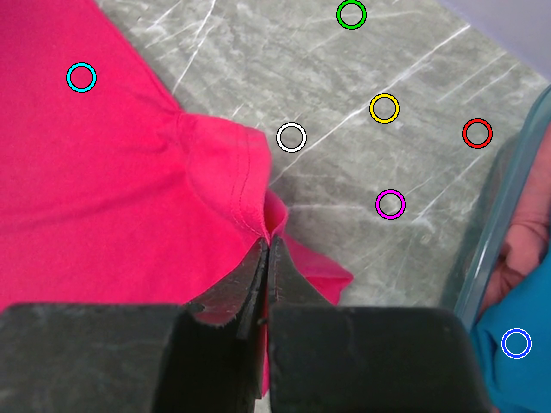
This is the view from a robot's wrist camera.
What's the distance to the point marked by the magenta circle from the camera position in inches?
12.9
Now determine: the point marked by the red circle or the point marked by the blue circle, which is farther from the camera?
point marked by the red circle
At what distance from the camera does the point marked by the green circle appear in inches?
13.4
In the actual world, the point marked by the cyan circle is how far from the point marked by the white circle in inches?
8.3
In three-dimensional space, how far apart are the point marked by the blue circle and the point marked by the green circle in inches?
12.7
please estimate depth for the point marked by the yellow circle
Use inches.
13.2
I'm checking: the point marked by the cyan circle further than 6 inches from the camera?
Yes.
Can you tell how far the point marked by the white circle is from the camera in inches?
13.0
